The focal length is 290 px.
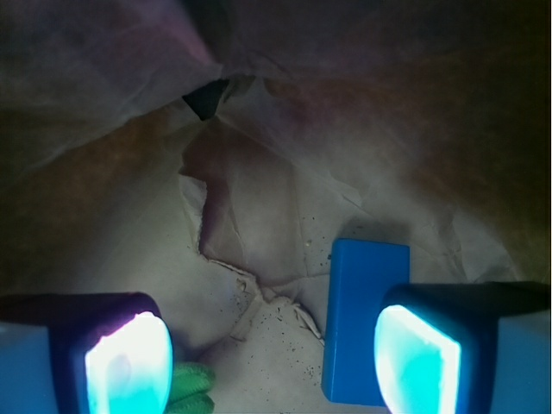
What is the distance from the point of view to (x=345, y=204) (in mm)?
141

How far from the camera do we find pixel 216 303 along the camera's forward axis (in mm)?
139

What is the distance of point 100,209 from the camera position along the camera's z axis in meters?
0.138

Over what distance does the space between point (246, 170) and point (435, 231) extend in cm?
9.5

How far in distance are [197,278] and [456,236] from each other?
124mm

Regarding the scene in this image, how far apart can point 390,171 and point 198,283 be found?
105mm

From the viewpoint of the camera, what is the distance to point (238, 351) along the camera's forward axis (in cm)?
13.4

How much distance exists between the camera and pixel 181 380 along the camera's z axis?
0.103m

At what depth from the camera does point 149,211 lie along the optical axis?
0.484 feet

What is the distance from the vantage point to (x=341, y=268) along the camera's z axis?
0.124 meters

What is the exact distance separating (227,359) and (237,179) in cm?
8.7

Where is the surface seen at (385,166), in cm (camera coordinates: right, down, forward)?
(5.5, -2.0, 12.7)

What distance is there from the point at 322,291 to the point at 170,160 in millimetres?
101

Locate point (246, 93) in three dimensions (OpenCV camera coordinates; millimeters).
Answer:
(-8, -56, 134)

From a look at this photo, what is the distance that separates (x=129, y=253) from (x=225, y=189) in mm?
60

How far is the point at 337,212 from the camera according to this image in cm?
14.1

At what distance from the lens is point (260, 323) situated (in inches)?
5.34

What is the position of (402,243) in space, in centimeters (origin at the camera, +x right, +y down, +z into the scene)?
(6.8, 1.6, 13.6)
